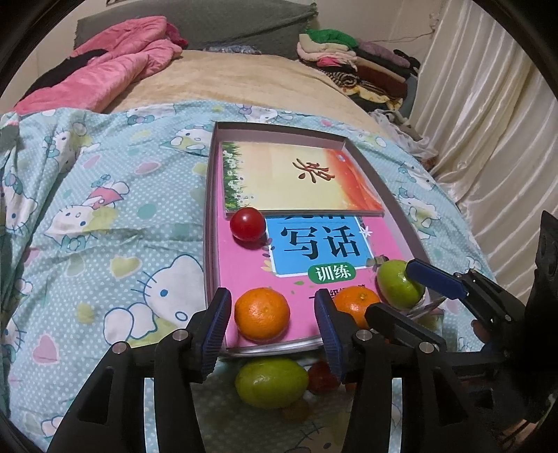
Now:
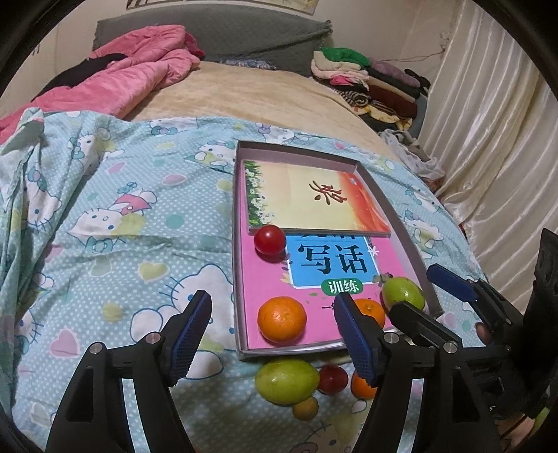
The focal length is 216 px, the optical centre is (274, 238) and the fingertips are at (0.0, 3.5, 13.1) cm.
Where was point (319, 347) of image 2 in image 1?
[306, 342]
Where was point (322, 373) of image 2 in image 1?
[312, 372]
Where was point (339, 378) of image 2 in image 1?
[331, 377]
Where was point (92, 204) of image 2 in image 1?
[67, 202]
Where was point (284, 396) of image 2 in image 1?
[267, 401]
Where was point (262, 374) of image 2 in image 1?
[242, 376]
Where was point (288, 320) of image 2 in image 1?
[267, 315]
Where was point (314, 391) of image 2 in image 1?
[304, 392]
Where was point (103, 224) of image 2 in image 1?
[76, 221]
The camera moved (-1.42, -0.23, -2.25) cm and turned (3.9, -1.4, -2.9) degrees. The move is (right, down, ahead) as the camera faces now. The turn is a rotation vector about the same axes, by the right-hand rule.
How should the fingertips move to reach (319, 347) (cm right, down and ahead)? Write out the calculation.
Match in image 1: (306, 342)
Lens distortion: too large to triangulate
Depth by eye ≈ 14.6 cm
Right of the camera ≈ 3.4 cm
Down from the camera ≈ 8.2 cm
From the fingertips = (right, down, depth) − fingertips = (3.4, 8.2, 14.6) − (0.0, 3.5, 13.1) = (3.4, 4.7, 1.5) cm
Would closing now pinch that exact spot? no
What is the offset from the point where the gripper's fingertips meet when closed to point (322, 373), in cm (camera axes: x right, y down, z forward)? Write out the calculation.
Match in image 1: (312, 372)
Lens distortion: too large to triangulate
Depth by eye ≈ 15.0 cm
Right of the camera ≈ 4.0 cm
Down from the camera ≈ 11.1 cm
From the fingertips = (right, down, depth) − fingertips = (4.0, 11.1, 15.0) − (0.0, 3.5, 13.1) = (4.0, 7.6, 1.9) cm
Would closing now pinch that exact spot? no
